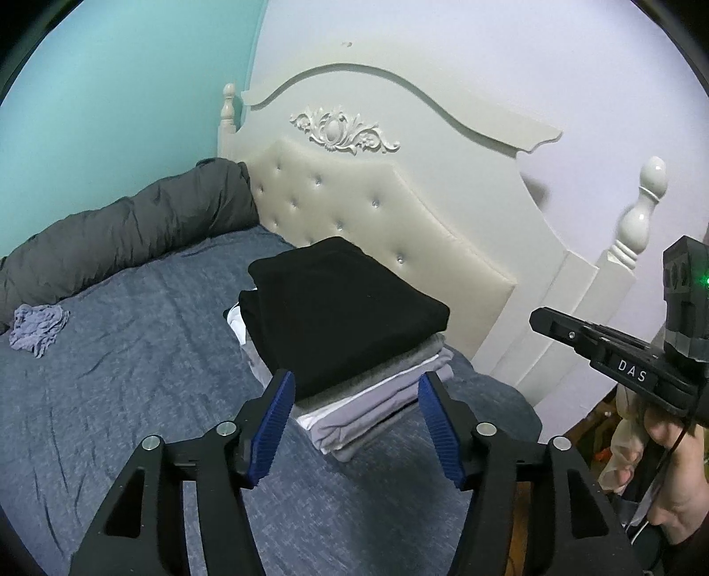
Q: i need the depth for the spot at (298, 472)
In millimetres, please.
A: Maybe 364 millimetres.
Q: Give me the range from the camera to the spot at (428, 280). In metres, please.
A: It's roughly 0.584 metres from the lens.
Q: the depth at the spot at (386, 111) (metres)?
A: 0.486 metres, roughly.
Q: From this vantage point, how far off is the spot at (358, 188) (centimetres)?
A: It's about 61.0 centimetres away.
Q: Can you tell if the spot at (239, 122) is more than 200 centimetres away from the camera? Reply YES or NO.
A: NO
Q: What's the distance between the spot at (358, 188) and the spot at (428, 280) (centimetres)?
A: 27.4 centimetres or so.
